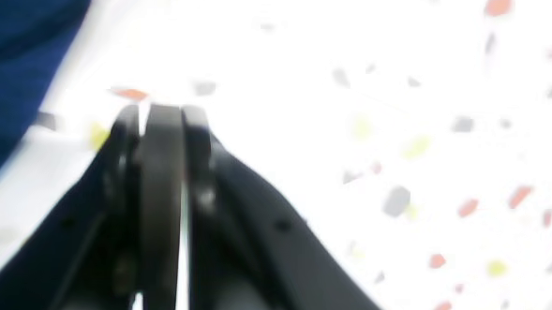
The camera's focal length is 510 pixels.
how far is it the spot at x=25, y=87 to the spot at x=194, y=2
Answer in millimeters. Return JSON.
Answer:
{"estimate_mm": 63}
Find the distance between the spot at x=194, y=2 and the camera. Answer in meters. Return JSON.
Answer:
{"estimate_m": 0.173}
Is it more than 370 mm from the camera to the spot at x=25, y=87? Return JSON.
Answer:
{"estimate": false}
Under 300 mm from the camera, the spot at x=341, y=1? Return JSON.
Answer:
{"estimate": true}
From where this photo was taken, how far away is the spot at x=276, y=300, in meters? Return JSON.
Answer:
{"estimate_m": 0.069}
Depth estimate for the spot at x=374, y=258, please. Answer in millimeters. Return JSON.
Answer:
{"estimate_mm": 220}
